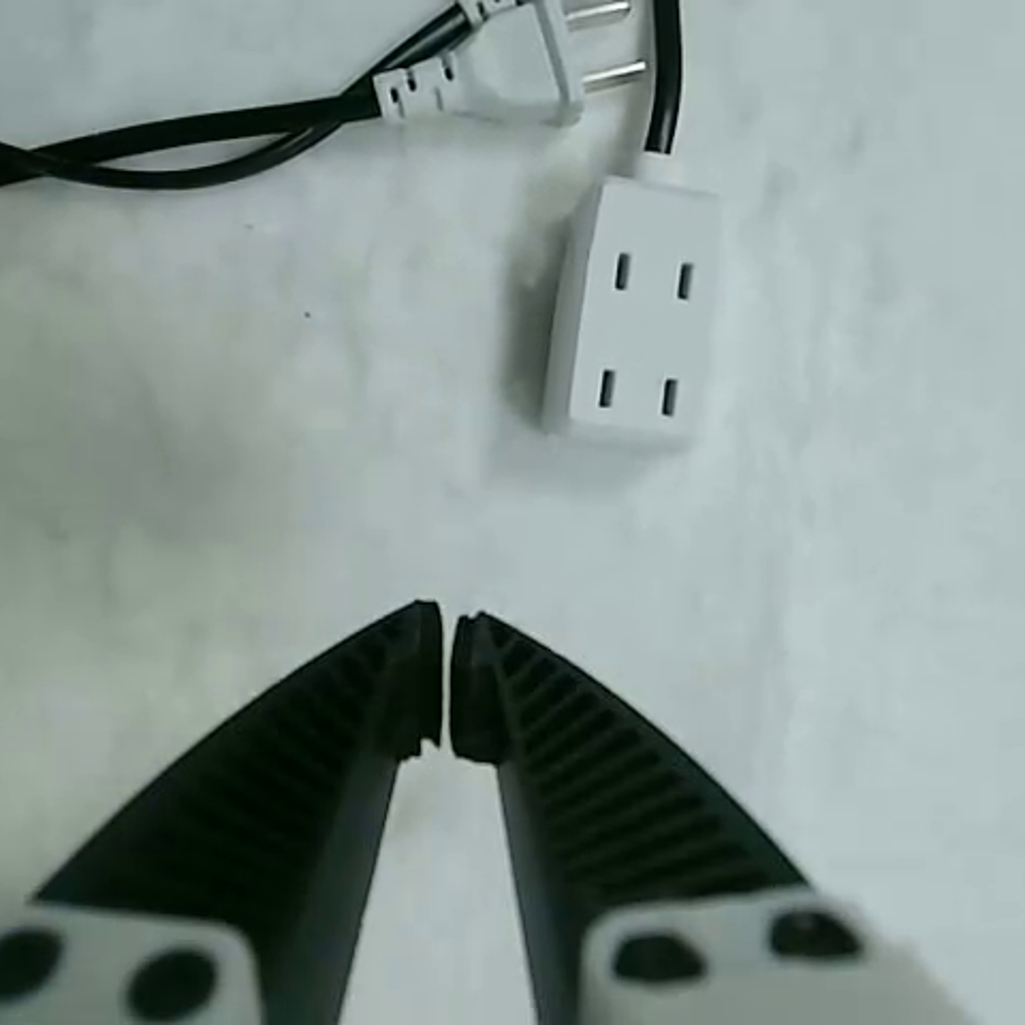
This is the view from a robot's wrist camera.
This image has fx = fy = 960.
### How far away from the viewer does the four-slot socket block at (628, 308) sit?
Depth: 17.8 centimeters.

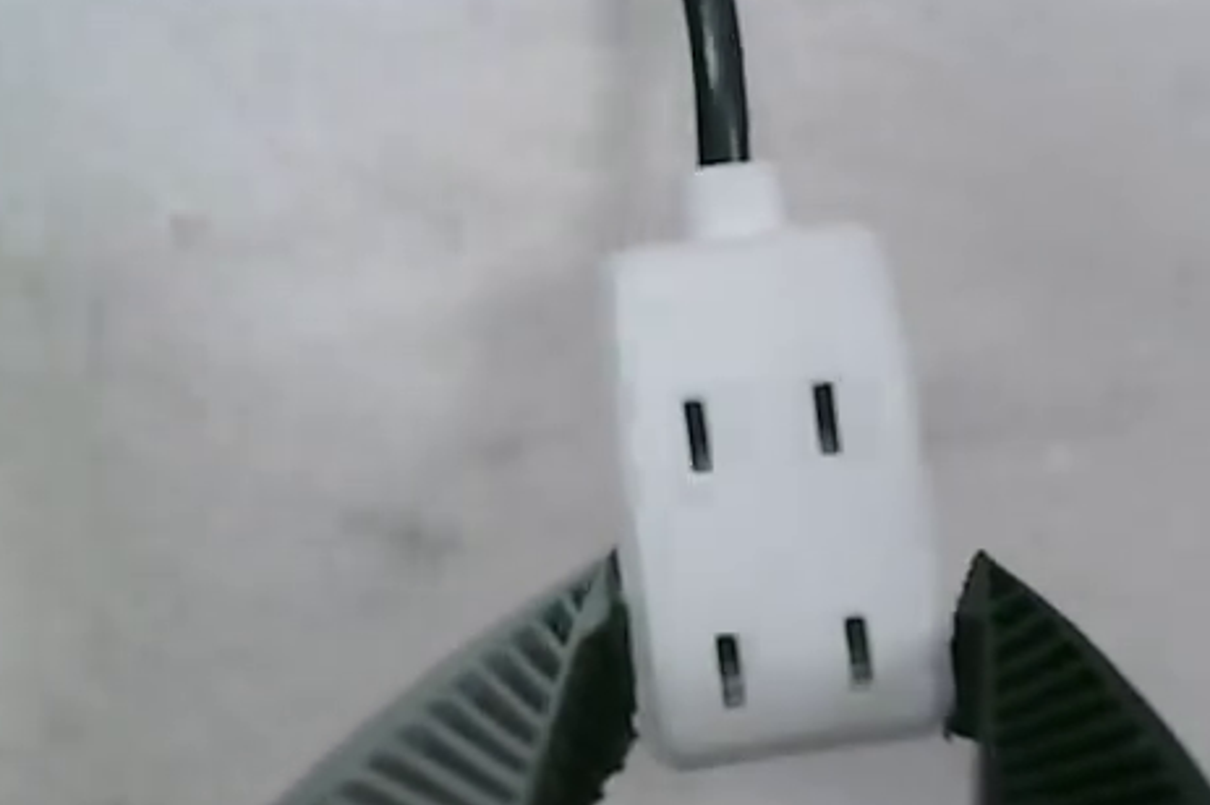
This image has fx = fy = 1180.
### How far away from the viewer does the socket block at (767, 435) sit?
Depth: 10.7 centimeters.

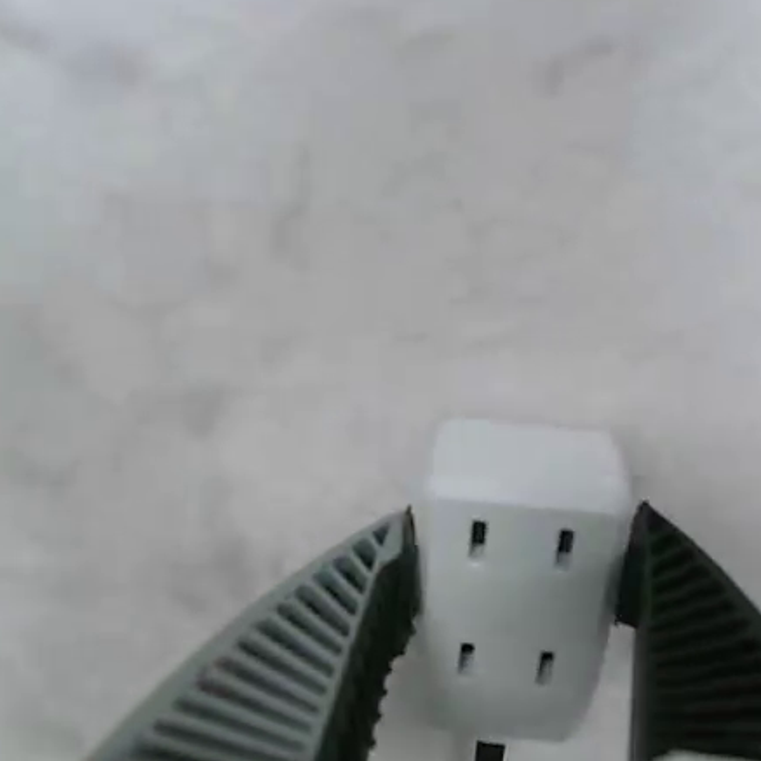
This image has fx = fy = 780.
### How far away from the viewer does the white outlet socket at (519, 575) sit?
Depth: 11.0 centimeters.

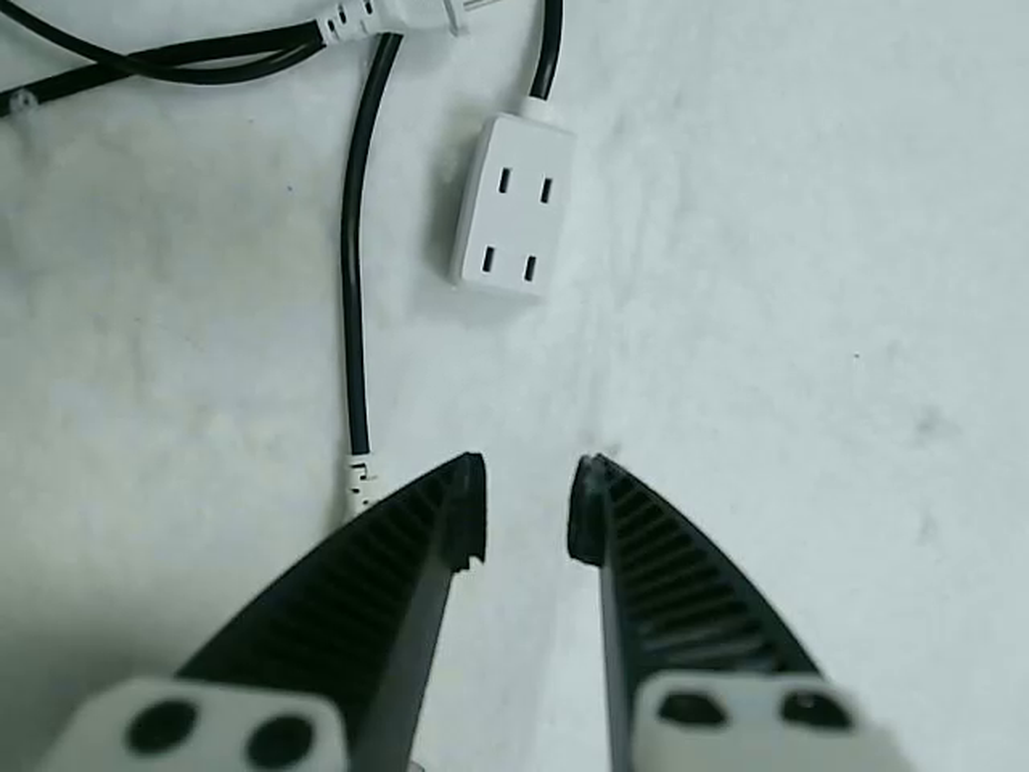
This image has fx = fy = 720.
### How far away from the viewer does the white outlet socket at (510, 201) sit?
Depth: 19.7 centimeters.

